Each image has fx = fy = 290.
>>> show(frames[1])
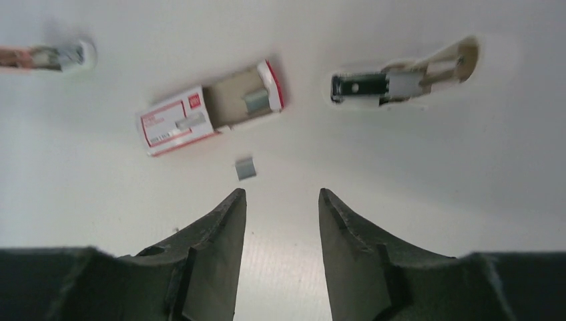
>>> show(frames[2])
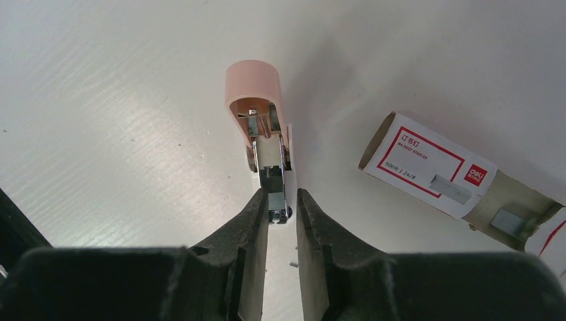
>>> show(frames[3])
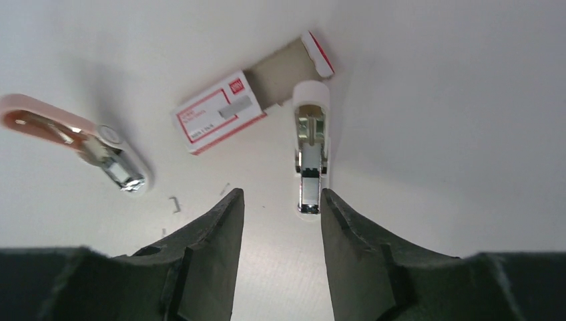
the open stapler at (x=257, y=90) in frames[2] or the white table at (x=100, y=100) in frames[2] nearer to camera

The open stapler

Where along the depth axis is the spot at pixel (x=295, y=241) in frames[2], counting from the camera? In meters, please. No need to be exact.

About 0.19 meters

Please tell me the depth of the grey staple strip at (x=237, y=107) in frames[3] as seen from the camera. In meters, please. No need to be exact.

About 0.22 meters

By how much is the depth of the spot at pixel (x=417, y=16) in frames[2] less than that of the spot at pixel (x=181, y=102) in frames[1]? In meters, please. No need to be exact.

0.06 meters

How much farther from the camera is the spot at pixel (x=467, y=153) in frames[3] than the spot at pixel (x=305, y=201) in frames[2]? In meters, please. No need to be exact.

0.09 meters

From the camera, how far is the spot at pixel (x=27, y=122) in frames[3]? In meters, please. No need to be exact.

About 0.19 meters

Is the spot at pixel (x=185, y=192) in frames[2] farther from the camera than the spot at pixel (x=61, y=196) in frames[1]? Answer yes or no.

No

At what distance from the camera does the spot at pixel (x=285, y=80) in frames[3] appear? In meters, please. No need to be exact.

About 0.22 meters

